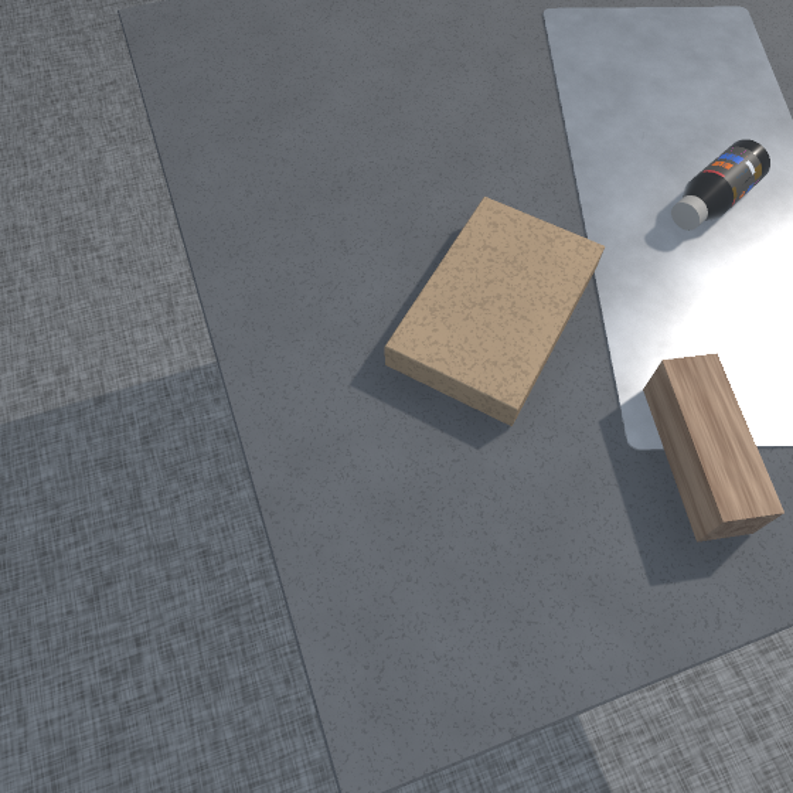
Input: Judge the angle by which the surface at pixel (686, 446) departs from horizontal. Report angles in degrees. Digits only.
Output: 89
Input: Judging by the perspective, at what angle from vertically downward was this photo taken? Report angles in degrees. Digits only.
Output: 28
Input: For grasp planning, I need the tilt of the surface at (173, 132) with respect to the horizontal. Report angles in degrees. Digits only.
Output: 0
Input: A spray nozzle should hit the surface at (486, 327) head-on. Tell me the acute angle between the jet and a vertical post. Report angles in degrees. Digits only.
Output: 0
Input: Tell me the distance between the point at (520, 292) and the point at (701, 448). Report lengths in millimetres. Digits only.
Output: 198
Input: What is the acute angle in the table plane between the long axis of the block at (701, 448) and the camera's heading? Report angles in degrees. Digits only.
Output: 10
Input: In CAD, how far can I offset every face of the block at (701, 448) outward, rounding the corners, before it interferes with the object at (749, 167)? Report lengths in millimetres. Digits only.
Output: 159
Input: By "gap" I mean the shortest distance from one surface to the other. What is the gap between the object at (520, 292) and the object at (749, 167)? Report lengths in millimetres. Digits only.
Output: 92
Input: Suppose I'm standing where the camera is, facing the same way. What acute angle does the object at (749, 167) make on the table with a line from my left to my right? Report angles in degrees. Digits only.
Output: 44
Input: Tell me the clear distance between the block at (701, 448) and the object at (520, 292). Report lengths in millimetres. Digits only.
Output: 84
